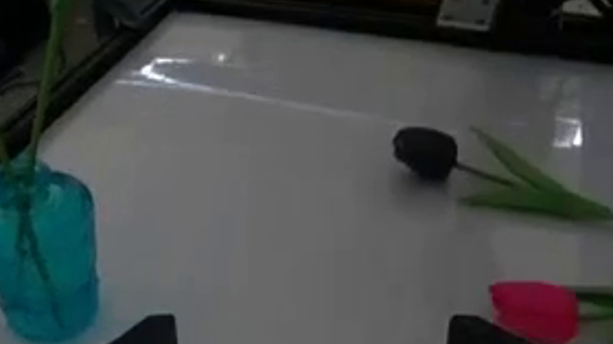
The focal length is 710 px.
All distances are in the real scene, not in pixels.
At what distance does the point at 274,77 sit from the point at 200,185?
0.586 ft

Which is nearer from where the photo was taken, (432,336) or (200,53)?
(432,336)

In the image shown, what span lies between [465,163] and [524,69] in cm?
18.3

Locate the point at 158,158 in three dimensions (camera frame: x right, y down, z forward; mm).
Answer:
(-118, -10, 556)

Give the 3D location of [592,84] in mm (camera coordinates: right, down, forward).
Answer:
(257, -78, 670)

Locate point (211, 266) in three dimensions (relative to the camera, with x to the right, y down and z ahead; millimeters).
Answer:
(-63, 61, 455)

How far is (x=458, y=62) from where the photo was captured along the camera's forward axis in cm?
70.0

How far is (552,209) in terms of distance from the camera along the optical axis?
0.51m

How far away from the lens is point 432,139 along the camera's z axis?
1.708ft

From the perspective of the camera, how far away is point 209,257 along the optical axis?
46.1 centimetres

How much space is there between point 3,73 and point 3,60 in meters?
0.05

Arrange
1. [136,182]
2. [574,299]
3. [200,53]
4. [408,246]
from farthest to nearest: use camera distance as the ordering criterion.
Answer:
1. [200,53]
2. [136,182]
3. [408,246]
4. [574,299]

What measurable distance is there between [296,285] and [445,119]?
24.1cm

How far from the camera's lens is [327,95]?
64.4 centimetres

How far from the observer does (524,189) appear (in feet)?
1.70

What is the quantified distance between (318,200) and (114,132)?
190mm

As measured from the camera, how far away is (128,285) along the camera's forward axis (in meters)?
0.44

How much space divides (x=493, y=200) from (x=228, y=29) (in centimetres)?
36.6

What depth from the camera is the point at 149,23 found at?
74.9 centimetres

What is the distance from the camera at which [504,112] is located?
2.044 ft

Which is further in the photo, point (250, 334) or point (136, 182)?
point (136, 182)

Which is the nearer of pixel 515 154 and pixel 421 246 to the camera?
pixel 421 246

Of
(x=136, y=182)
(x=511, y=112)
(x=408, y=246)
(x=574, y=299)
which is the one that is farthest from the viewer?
(x=511, y=112)
